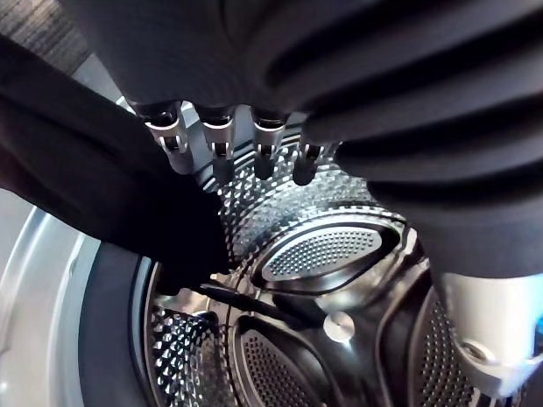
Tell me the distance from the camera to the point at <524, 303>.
6.6cm from the camera.
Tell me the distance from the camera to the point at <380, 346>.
50.7cm from the camera.
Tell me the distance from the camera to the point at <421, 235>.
6.0cm from the camera.
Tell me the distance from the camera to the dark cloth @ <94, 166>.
21.2cm from the camera.
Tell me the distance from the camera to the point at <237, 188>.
44.1cm from the camera.
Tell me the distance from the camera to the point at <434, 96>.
3.9cm from the camera.
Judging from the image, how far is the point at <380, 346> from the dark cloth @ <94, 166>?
Best guess: 55.2cm.
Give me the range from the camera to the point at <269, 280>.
Maybe 61.7cm.
